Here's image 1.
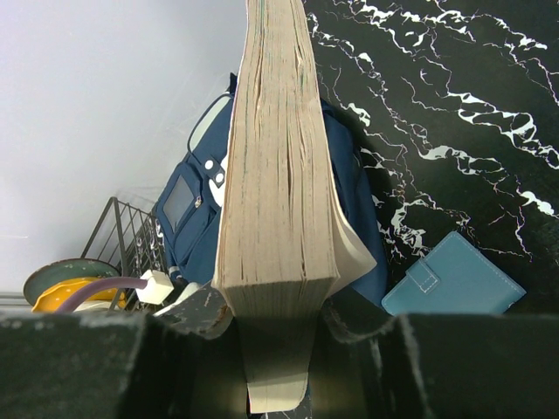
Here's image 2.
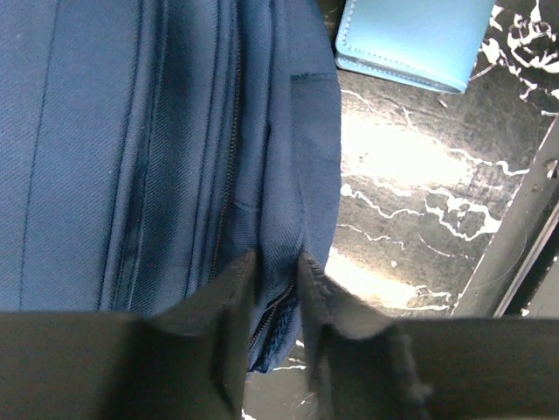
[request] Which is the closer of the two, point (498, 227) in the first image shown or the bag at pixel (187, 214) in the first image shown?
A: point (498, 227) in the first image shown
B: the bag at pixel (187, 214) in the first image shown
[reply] A
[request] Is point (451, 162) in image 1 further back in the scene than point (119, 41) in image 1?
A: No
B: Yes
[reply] A
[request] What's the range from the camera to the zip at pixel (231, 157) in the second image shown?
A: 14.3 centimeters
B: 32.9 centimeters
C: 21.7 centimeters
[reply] A
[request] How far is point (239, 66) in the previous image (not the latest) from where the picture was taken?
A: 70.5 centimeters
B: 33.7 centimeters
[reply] A
